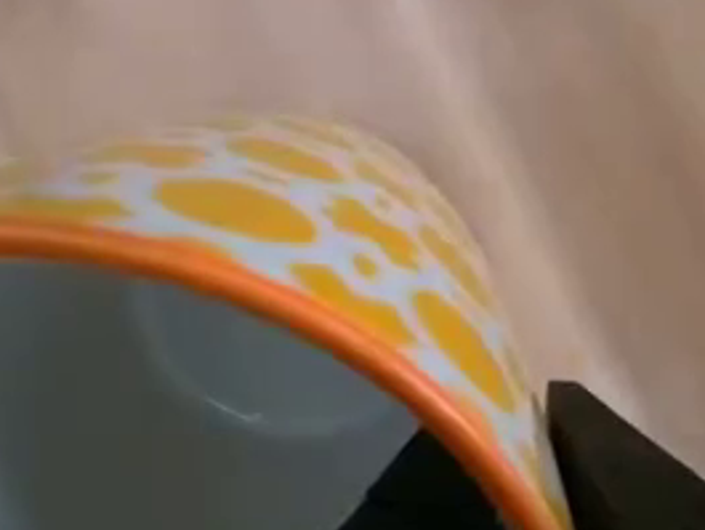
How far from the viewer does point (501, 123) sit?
0.550 feet

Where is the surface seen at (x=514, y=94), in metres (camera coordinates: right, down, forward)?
(0.032, -0.033, 0.166)

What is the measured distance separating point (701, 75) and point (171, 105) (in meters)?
0.106

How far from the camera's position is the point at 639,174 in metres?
0.162

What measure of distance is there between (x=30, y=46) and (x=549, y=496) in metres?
0.158

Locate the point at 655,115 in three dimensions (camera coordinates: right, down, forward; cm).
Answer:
(5.8, -2.8, 16.0)

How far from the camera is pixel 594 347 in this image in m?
0.169

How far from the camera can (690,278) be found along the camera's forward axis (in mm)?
163

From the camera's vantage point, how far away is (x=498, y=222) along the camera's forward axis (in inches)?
6.68

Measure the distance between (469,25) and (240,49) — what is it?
47 mm

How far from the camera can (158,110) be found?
7.25 inches

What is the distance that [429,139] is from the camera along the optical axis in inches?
6.75

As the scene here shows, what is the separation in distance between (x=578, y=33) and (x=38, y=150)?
0.377 feet

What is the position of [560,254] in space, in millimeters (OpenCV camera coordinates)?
(41, -2, 168)

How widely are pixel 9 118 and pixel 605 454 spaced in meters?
0.155

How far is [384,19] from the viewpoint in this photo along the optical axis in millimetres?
171

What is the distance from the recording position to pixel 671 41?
0.518 feet

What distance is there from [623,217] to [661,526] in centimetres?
10.6
